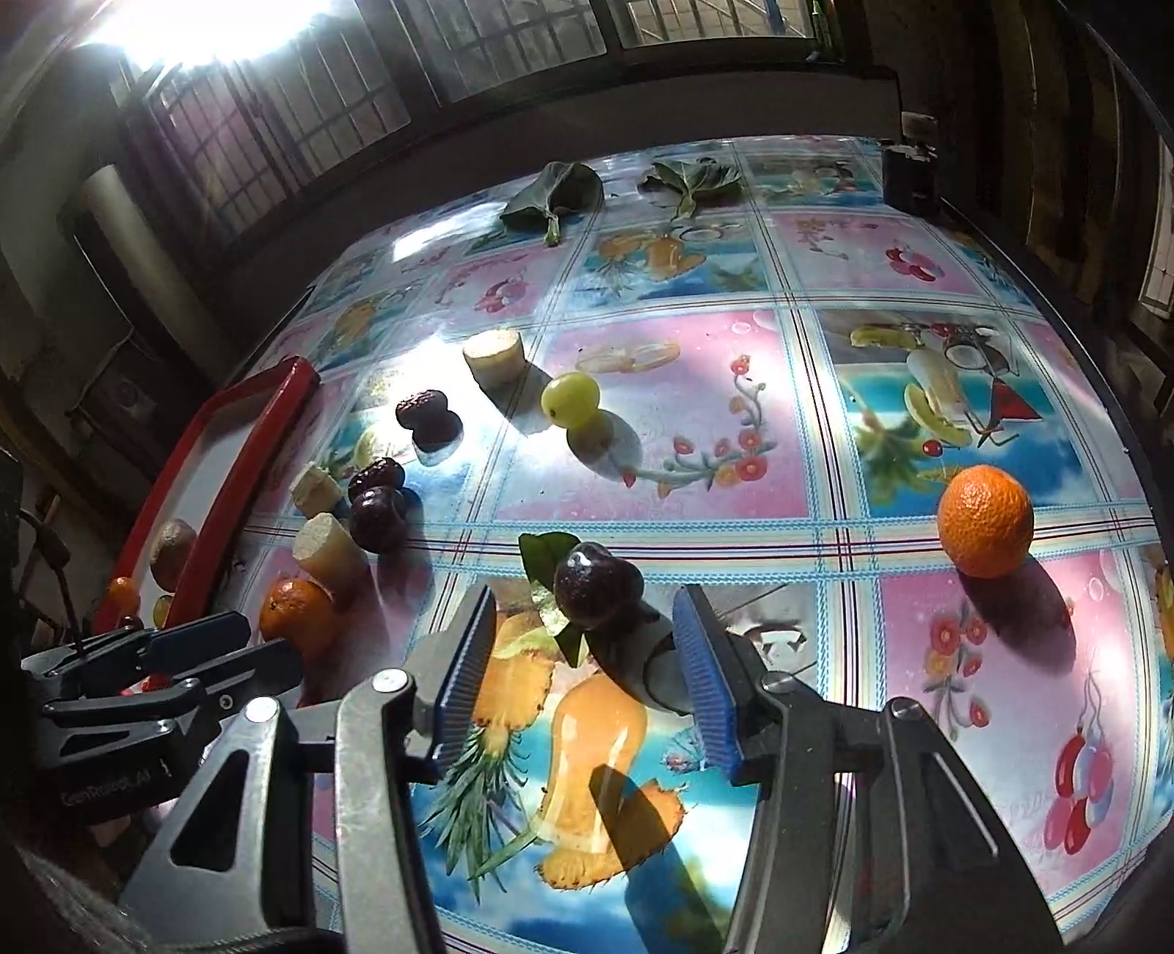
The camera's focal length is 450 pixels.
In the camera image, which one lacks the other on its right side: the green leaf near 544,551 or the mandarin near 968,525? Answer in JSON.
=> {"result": "the mandarin"}
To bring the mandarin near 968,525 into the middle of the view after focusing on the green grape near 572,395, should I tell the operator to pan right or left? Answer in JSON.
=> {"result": "right"}
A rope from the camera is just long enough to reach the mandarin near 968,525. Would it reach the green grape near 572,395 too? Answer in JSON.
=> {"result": "no"}
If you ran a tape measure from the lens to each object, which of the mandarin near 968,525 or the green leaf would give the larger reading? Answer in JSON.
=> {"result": "the green leaf"}
